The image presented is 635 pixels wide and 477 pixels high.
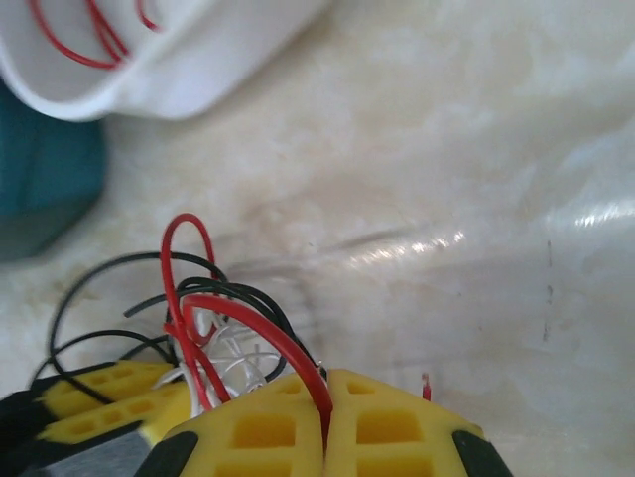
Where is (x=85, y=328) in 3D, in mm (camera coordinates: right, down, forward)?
(-152, 56, 253)

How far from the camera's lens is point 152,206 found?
0.221 metres

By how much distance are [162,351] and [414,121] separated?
181mm

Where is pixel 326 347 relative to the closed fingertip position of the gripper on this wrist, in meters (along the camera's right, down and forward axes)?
(0.004, 0.014, 0.089)

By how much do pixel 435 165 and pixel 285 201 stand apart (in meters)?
0.070

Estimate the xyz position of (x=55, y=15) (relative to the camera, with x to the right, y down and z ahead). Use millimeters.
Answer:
(-130, -112, 191)

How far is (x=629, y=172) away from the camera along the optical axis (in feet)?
0.430

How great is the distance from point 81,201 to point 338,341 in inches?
6.57

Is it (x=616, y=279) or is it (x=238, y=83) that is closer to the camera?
(x=616, y=279)

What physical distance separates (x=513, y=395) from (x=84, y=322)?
25.1cm

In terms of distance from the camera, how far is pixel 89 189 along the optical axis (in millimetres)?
221

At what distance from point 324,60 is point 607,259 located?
13.6 centimetres

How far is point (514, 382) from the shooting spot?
151 millimetres

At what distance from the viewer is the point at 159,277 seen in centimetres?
22.3

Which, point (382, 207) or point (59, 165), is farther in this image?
point (59, 165)

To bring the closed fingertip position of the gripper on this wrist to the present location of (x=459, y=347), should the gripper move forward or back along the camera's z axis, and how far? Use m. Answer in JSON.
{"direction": "forward", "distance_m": 0.065}

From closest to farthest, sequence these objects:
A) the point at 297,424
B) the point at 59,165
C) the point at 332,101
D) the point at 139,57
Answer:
the point at 297,424 → the point at 139,57 → the point at 332,101 → the point at 59,165

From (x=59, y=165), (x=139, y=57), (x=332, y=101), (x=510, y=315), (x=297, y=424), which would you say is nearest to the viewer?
(x=297, y=424)

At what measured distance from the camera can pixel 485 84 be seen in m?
0.147

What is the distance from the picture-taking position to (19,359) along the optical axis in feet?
0.943

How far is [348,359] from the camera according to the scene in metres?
0.179

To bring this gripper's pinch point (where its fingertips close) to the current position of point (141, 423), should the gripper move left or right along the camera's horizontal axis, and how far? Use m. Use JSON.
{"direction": "left", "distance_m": 0.077}

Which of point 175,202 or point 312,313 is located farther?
point 175,202

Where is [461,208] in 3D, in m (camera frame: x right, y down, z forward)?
(0.057, -0.014, 0.154)

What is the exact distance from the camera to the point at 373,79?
0.164 metres

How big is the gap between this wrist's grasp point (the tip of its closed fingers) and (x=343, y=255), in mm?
88

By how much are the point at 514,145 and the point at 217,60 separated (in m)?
0.118
